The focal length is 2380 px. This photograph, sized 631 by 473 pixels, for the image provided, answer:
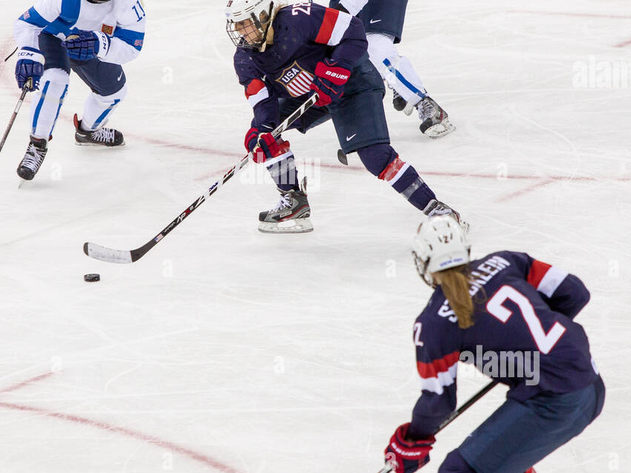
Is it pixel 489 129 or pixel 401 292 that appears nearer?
pixel 401 292

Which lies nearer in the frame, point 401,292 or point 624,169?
point 401,292

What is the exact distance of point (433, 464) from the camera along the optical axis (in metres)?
6.61

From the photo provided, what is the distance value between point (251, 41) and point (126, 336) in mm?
1441

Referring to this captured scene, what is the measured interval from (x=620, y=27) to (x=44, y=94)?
15.8 ft

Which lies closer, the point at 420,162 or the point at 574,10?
the point at 420,162

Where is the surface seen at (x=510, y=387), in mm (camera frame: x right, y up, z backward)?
(459, -356, -5629)

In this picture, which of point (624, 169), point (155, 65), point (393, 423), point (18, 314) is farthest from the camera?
point (155, 65)

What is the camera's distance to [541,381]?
17.4 feet

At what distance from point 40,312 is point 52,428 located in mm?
1626

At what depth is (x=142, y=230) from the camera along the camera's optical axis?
10.3 meters

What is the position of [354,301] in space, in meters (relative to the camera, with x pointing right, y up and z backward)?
(0.14, -0.24, -8.72)

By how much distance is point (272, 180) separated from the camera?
1105 centimetres

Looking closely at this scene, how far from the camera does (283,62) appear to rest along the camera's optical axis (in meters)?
9.39

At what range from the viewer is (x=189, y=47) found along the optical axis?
49.8 feet

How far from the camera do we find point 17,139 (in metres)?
12.6

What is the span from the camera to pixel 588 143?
1161 centimetres

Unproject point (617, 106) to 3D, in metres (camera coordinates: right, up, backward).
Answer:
(1.59, 0.68, -12.51)

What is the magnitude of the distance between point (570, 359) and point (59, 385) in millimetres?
2762

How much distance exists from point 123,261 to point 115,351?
4.20 feet

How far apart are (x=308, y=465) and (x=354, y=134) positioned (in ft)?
9.91

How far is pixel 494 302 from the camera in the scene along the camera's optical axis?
5317 millimetres

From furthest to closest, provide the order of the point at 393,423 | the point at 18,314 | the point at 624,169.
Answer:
1. the point at 624,169
2. the point at 18,314
3. the point at 393,423
